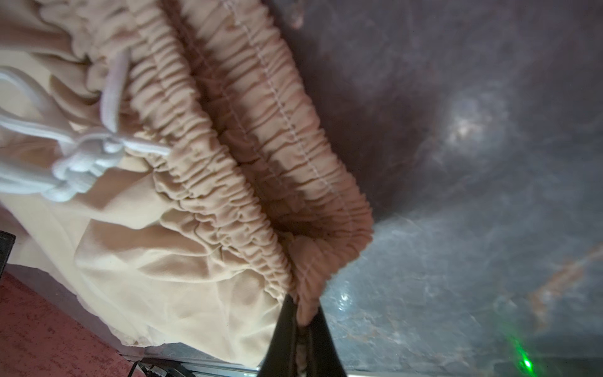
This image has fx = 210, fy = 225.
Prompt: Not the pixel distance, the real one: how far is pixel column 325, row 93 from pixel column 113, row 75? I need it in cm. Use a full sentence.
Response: The estimated distance from pixel column 113, row 75 to pixel column 325, row 93 is 7.0 centimeters.

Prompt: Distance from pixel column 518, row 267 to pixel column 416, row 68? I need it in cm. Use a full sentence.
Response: The direct distance between pixel column 416, row 68 and pixel column 518, row 267 works out to 8.6 centimeters.

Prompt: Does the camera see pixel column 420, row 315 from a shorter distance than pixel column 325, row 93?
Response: no

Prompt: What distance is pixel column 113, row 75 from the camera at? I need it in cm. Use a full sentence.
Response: Pixel column 113, row 75 appears at a camera distance of 6.9 centimeters.

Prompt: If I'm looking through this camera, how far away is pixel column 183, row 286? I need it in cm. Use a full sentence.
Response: From the viewpoint of this photo, pixel column 183, row 286 is 15.0 centimeters away.

